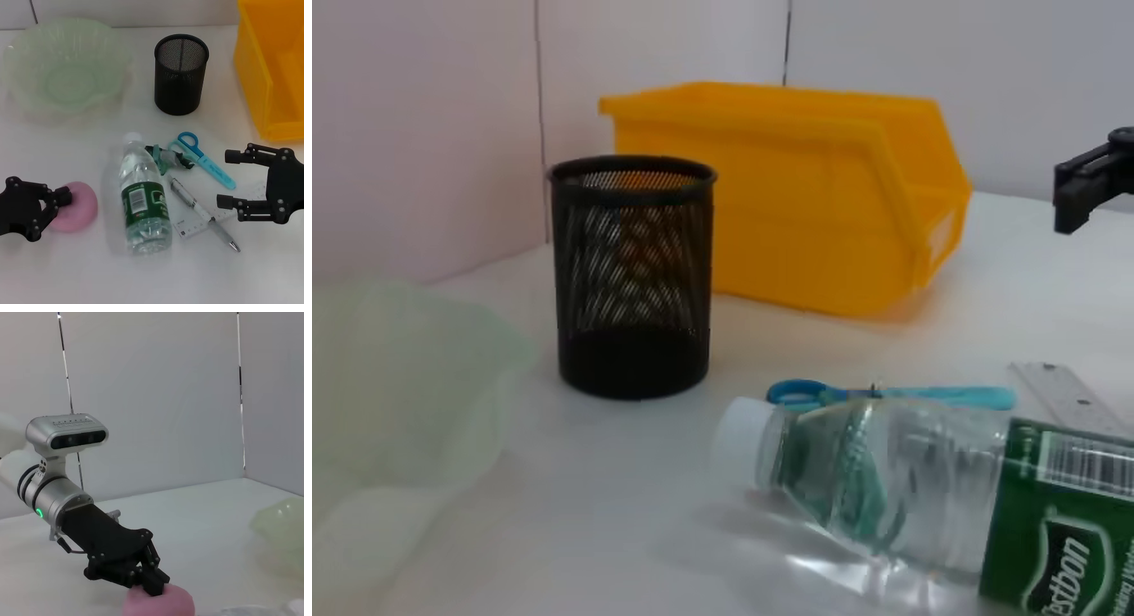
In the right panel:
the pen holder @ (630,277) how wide About 7.6 cm
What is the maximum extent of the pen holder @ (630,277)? About 13.0 cm
